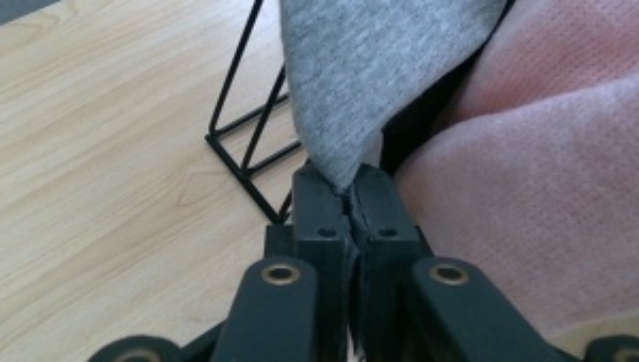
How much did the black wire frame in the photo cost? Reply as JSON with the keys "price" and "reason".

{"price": null, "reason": "The photo can't show what the frame cost."}

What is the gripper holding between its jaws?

A piece of grey fabric

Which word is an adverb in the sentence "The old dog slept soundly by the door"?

Soundly

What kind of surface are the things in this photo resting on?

They are on a light, wood-grained surface.

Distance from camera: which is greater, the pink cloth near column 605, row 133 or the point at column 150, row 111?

point at column 150, row 111

